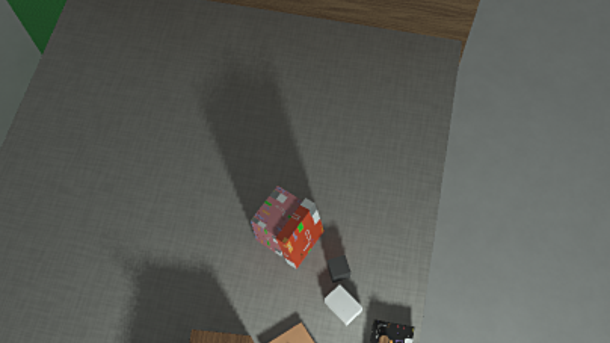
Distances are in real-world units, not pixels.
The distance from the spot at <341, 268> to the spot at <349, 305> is 7.2 cm.
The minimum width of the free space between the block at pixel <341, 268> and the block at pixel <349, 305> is 1.4 cm.
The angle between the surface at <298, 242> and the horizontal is 79 degrees.
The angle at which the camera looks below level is 63 degrees.
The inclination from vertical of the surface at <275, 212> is 90 degrees.
